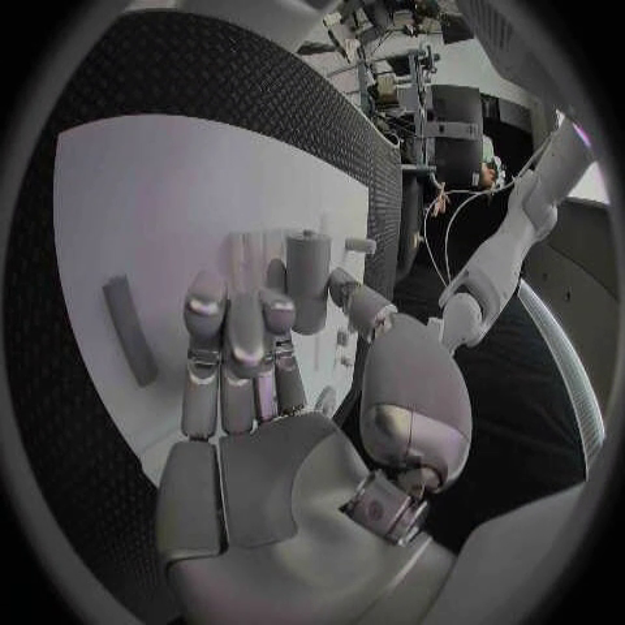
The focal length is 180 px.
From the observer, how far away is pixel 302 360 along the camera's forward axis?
0.226 meters

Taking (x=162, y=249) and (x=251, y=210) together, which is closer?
(x=162, y=249)

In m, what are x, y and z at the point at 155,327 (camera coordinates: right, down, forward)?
(-0.097, 0.008, 0.085)

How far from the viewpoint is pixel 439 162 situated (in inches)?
30.50

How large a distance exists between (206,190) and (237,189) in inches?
0.98

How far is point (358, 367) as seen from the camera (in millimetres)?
453

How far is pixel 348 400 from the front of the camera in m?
0.452

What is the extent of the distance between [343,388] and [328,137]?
1.249ft

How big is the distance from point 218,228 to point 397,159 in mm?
615

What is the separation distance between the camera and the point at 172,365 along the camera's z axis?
0.320 ft

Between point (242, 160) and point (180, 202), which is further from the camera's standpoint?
point (242, 160)

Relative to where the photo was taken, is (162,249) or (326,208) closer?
(162,249)

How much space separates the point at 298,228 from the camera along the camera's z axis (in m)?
0.171

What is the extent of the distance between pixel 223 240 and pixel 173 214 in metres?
0.039

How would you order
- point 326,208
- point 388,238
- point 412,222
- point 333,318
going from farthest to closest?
point 412,222 → point 388,238 → point 333,318 → point 326,208

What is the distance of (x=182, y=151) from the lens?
7.5 cm

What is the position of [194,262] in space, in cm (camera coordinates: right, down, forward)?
(-7.6, -2.7, 10.0)

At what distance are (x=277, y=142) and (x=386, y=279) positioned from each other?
489mm

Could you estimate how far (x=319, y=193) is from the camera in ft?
0.611

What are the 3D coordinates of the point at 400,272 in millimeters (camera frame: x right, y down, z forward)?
(733, -251, 1268)

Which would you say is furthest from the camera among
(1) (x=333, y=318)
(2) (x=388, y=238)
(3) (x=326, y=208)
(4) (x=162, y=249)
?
(2) (x=388, y=238)

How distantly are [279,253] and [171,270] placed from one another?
9.3cm

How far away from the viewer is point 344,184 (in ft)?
0.738
